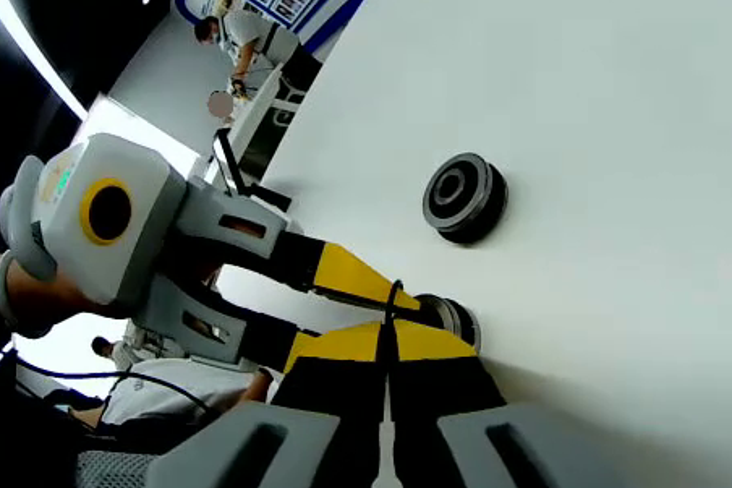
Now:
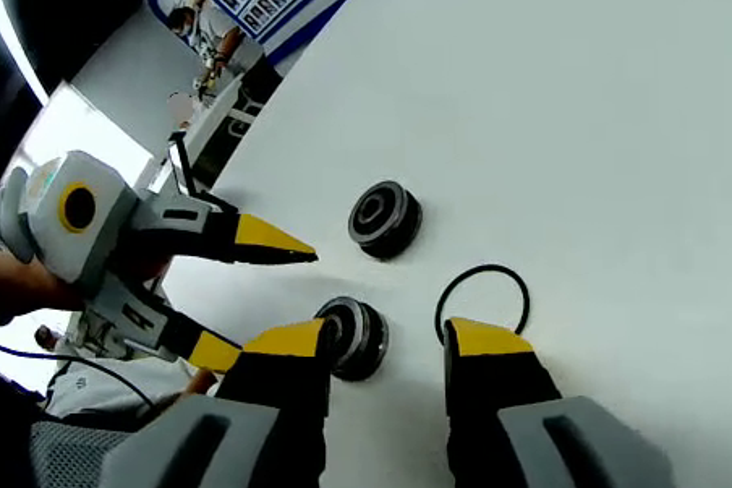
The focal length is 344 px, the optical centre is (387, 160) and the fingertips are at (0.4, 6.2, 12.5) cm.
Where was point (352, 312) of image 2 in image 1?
[437, 310]
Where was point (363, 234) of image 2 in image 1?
[443, 217]
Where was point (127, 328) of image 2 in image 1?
[191, 341]
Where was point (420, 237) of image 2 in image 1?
[509, 216]
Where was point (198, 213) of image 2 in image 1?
[266, 228]
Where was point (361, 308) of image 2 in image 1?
[448, 306]
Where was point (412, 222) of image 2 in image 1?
[499, 200]
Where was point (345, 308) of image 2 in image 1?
[429, 307]
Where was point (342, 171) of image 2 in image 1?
[406, 151]
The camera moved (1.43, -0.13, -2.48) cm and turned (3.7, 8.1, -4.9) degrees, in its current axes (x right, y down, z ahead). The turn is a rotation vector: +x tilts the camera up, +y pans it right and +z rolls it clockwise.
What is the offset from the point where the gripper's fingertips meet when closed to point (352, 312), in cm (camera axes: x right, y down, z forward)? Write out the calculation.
Same point in image 1: (437, 310)
Lens distortion: small
With the camera's turn undone = (437, 310) rotated by (-3.7, -8.1, 4.9) degrees = (375, 338)
Disparity in y = 338 - 312 = 26 px
Pixels from centre = 338 - 160 = 178 px
Depth = (focal length · move down - pixels from centre · move ahead) / disparity = (344 · (-0.13) - 178 · (-2.48)) / 26 = (-44.72 - (-441.44)) / 26 = 396.72 / 26 = 15.3 cm
Right of the camera ≈ -1.7 cm
Down from the camera ≈ 7.2 cm
From the fingertips = (right, down, depth) - fingertips = (-1.7, 7.2, 15.3) - (0.4, 6.2, 12.5) = (-2.1, 1.0, 2.8) cm
If I closed now, would that point be between the fingertips? no
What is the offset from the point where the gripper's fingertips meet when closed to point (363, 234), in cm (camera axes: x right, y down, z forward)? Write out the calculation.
Same point in image 1: (443, 217)
Lens distortion: small
With the camera's turn undone = (443, 217) rotated by (-3.7, -8.1, 4.9) degrees = (388, 242)
Disparity in x = 388 - 363 = 25 px
Pixels from centre = 388 - 387 = 1 px
Depth = (focal length · move right - pixels from centre · move ahead) / disparity = (344 · 1.43 - 1 · (-2.48)) / 25 = (491.92 - (-2.48)) / 25 = 494.4 / 25 = 19.8 cm
Right of the camera = (x - centre x) · depth / focal length = (363 - 387) · 19.8 / 344 = -1.4 cm
Down from the camera = (y - centre y) · depth / focal length = (234 - 160) · 19.8 / 344 = 4.3 cm
From the fingertips = (right, down, depth) - fingertips = (-1.4, 4.3, 19.8) - (0.4, 6.2, 12.5) = (-1.8, -1.9, 7.3) cm
If I closed now, would that point be between the fingertips? no
